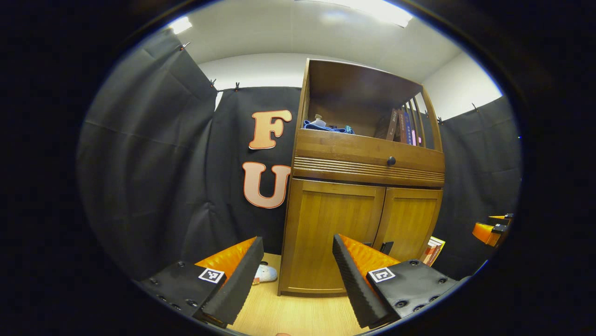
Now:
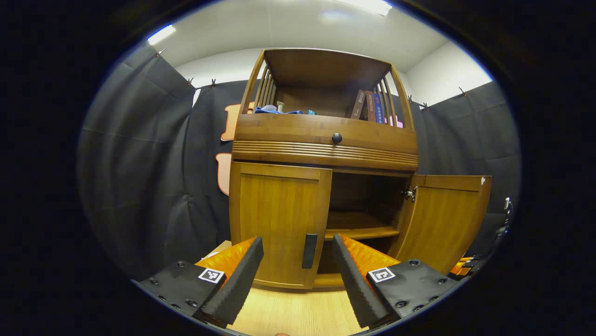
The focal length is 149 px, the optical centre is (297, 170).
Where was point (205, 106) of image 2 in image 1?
[228, 110]
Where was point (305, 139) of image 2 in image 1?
[365, 160]
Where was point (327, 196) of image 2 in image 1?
[378, 210]
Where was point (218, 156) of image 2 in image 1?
[245, 164]
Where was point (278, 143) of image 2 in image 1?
[341, 163]
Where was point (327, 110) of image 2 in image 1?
[358, 125]
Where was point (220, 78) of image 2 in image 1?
[244, 82]
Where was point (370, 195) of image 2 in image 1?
hidden
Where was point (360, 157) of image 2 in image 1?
[406, 177]
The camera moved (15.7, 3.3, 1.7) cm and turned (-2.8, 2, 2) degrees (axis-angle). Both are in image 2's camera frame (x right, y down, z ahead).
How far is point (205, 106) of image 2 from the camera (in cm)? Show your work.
Match in image 1: (228, 110)
Lens distortion: too large to triangulate
Depth ~ 92.9 cm
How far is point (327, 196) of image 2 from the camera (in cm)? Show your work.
Match in image 1: (378, 210)
Lens distortion: too large to triangulate
Depth ~ 38.6 cm
